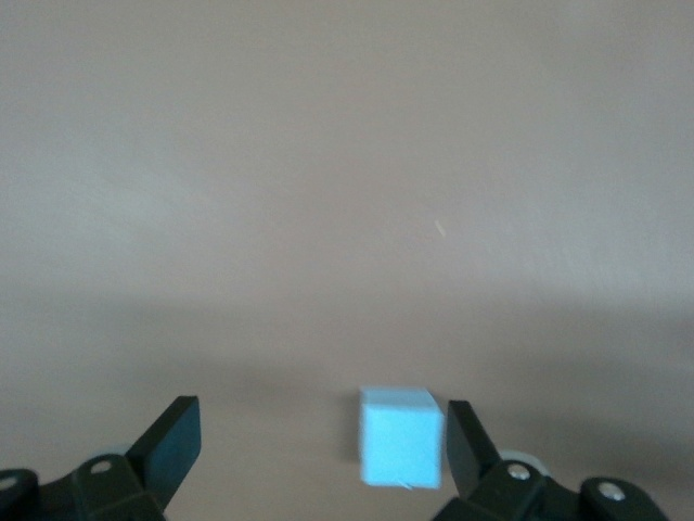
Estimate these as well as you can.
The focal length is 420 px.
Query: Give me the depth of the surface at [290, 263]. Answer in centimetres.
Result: 38.6 centimetres
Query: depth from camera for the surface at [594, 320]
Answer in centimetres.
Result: 37.6 centimetres
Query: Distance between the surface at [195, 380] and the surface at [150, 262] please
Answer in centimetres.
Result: 11.8 centimetres
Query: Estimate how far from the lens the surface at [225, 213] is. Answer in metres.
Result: 0.389 metres
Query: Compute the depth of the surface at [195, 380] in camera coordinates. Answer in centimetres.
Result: 38.5 centimetres
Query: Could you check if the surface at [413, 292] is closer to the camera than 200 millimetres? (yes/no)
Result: no
